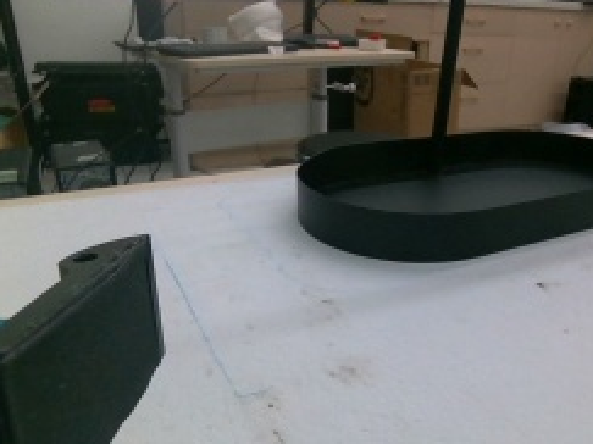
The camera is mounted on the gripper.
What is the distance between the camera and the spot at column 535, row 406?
Around 0.19 metres.
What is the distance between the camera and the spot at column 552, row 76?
Around 3.13 metres.
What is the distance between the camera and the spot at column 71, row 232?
Around 0.35 metres.
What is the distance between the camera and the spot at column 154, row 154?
Around 2.81 metres.
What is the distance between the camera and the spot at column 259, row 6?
Around 1.78 metres.
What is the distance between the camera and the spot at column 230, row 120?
Around 1.98 metres.
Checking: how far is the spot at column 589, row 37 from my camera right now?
Around 3.13 metres.
